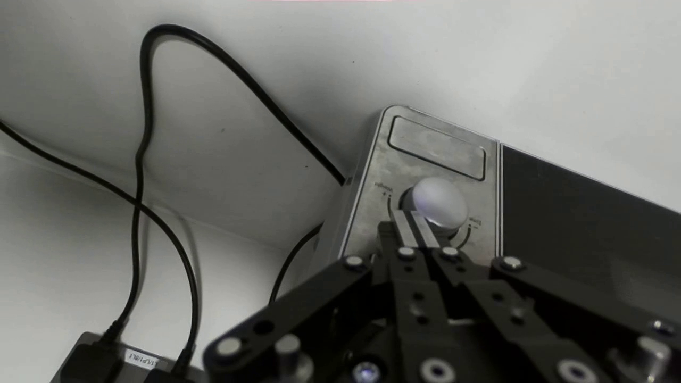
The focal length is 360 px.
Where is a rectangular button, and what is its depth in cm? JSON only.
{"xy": [439, 146], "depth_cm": 21.7}
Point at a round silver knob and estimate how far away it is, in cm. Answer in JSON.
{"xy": [440, 202], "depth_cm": 17.9}
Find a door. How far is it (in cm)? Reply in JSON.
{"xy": [580, 213], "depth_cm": 21.8}
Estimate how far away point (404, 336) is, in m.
0.078
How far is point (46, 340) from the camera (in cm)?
38.0
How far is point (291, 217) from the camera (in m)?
0.409
